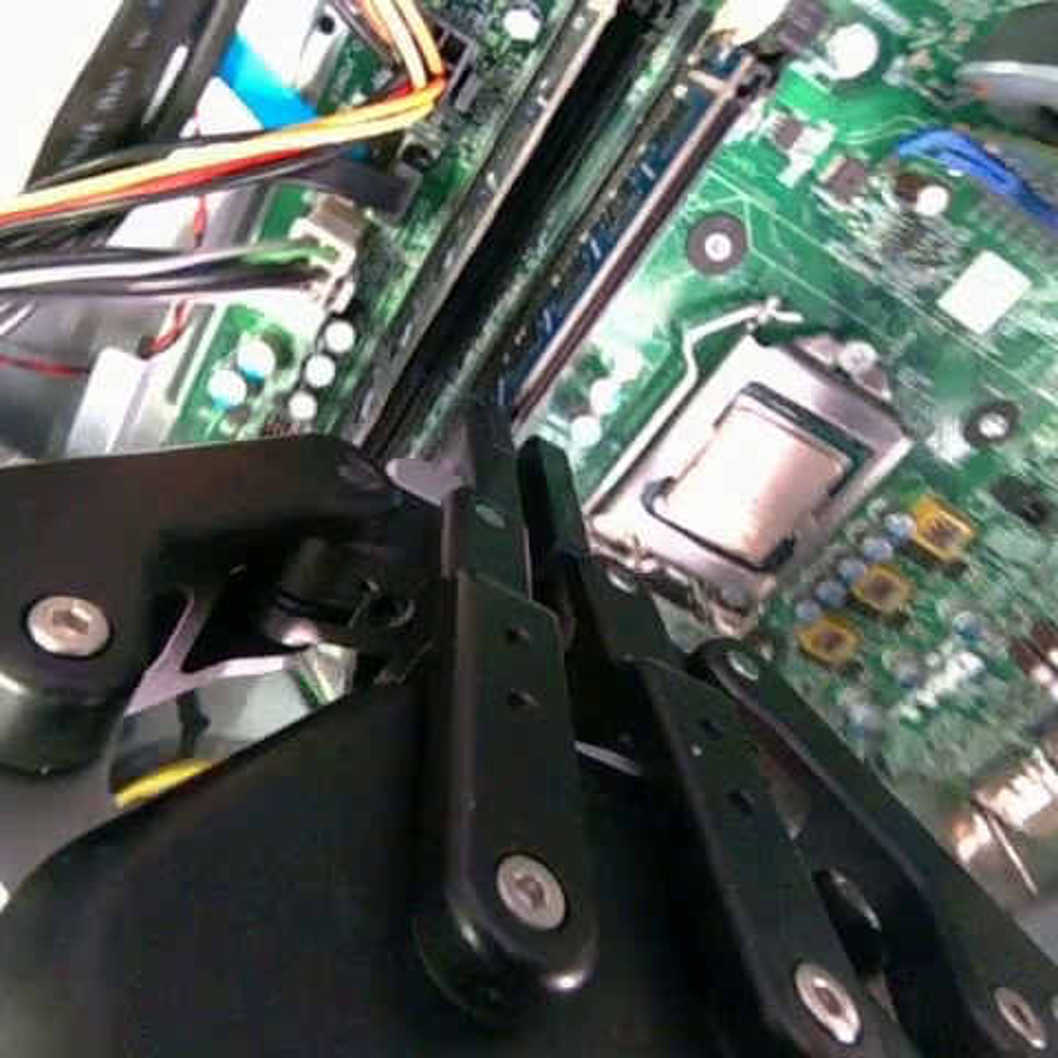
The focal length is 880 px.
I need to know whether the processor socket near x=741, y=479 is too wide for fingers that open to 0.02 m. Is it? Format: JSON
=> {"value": true}
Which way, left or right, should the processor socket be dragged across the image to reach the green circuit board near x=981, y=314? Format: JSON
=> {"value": "right"}
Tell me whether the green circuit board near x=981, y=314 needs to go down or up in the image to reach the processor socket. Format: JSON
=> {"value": "down"}
